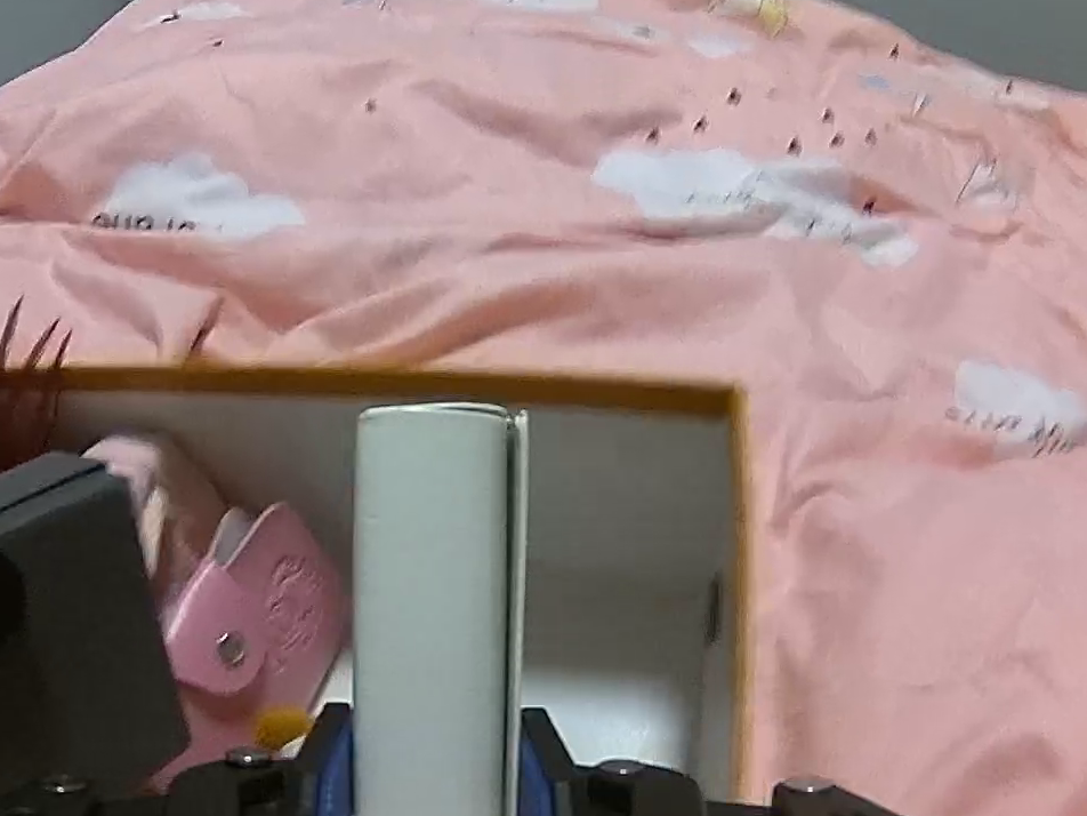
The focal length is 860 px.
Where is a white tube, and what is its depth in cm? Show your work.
Location: (429, 586)
Endpoints: (353, 679), (507, 678)
Span in the image = sqrt((507 - 353)^2 + (679 - 678)^2) = 154 px
Actual span ≈ 2.3 cm
Depth = focal length * actual span / span in the image = 860 * 2.3 / 154 = 12.8 cm
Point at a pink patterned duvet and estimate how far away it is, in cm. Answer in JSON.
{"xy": [1052, 370], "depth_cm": 44.1}
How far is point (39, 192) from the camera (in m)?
0.52
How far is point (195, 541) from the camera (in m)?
0.30
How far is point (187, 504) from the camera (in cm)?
30.0
